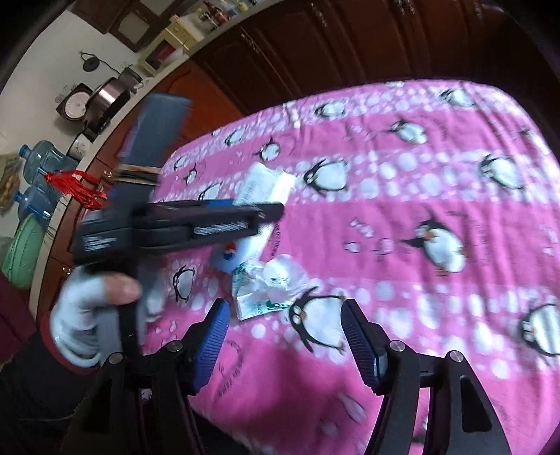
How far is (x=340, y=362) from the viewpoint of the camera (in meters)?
0.127

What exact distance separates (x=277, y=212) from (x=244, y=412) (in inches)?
6.60

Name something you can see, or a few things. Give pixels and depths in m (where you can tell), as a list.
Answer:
- metal pot (109, 91)
- green basket (21, 256)
- box (241, 252): 0.193 m
- pink cloth (420, 209): 0.150 m
- red tassel (77, 189)

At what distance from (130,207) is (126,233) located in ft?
0.049

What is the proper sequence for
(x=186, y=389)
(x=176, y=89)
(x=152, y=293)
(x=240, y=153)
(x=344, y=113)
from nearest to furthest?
(x=186, y=389) → (x=152, y=293) → (x=344, y=113) → (x=240, y=153) → (x=176, y=89)

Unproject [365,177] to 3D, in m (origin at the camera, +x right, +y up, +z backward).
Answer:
(0.082, 0.069, -0.191)

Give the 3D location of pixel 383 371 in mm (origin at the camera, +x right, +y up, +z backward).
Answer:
(39, -46, -66)

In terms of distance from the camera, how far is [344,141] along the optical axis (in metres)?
0.223

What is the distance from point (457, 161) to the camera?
14.3 centimetres

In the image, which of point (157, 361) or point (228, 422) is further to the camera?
point (228, 422)

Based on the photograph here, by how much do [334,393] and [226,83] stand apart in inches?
58.95

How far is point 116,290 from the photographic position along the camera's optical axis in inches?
3.98

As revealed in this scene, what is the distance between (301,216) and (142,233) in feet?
0.494

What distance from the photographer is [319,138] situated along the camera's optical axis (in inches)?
9.71

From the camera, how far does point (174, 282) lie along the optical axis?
0.910 feet

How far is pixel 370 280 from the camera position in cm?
15.3

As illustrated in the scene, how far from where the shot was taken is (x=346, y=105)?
250mm

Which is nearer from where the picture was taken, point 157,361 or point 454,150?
point 157,361
